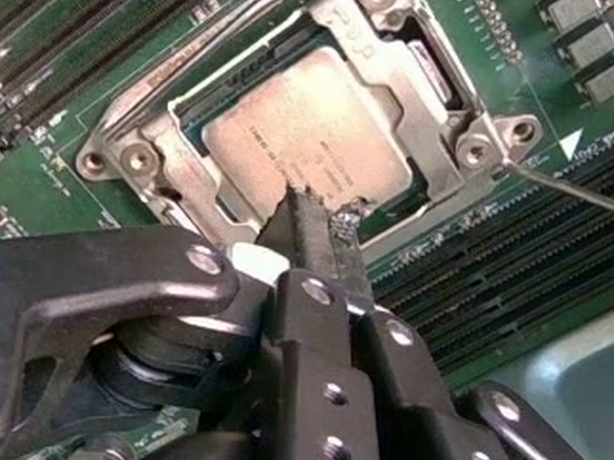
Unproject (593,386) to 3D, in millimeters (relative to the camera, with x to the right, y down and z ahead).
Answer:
(79, 44, 212)

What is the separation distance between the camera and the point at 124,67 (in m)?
0.183

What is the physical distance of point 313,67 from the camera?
0.178 m

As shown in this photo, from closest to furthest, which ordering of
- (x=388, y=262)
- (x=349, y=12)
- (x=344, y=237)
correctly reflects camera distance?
(x=344, y=237) → (x=349, y=12) → (x=388, y=262)

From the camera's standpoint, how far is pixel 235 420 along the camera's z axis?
9.9cm

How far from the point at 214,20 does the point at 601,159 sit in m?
0.104

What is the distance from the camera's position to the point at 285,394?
8.7 cm

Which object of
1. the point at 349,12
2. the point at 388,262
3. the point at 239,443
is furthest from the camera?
the point at 388,262

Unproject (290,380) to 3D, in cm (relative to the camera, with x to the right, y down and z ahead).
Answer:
(-0.2, 1.8, 9.0)

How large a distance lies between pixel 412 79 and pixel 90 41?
0.076 m

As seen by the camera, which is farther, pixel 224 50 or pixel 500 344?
pixel 500 344

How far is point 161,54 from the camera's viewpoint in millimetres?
182

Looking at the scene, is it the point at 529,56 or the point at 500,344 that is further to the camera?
the point at 500,344

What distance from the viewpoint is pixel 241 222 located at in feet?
0.644

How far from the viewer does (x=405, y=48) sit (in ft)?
0.586

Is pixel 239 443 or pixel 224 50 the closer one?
pixel 239 443

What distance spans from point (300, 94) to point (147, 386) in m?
0.095

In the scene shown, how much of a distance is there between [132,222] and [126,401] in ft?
0.334

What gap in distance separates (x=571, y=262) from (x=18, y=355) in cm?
17.0

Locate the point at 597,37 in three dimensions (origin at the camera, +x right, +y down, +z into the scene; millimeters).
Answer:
(66, -44, 180)

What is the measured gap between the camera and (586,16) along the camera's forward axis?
0.184 meters

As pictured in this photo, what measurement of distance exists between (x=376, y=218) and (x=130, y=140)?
0.220ft

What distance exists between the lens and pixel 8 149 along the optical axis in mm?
176
